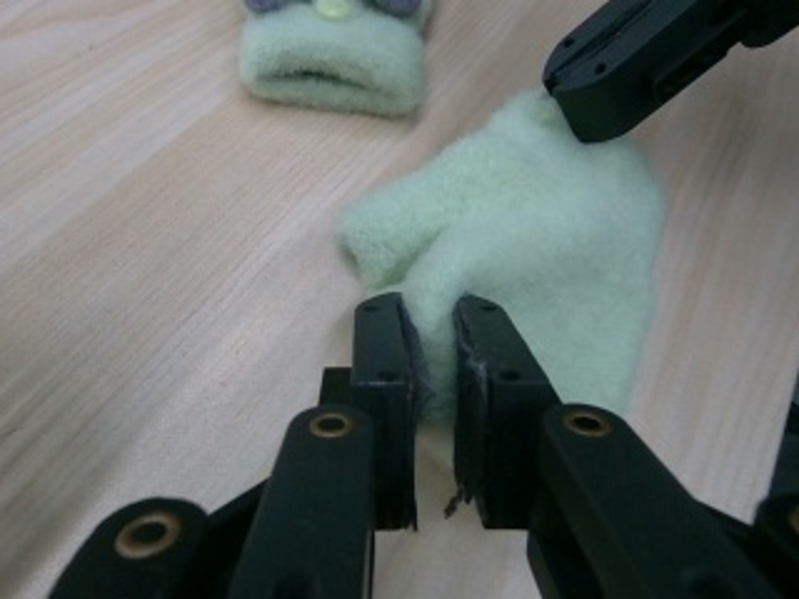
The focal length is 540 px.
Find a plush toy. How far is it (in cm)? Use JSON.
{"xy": [333, 51], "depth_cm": 16.4}
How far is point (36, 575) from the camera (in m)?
0.107
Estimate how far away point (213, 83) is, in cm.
17.5
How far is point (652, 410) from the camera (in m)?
0.145
